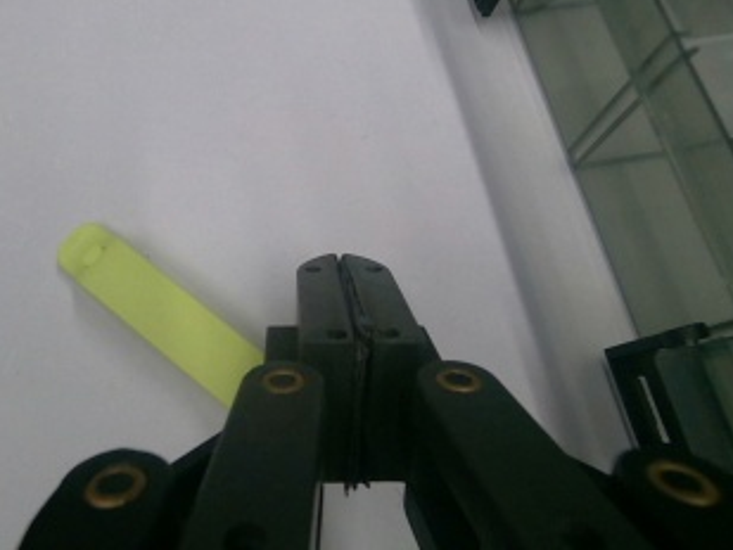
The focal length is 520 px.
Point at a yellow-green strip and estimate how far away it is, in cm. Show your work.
Pixel: (107, 266)
Edge pixels: (139, 333), (177, 285)
Size in the image = √((177 - 139)² + (333 - 285)²) = 61 px
True size ≈ 1.3 cm
Distance from the camera = focal length · true size / size in the image = 520 · 1.3 / 61 = 11.1 cm
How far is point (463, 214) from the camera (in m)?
0.12
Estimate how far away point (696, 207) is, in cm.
8.7
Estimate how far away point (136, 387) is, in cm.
11.3
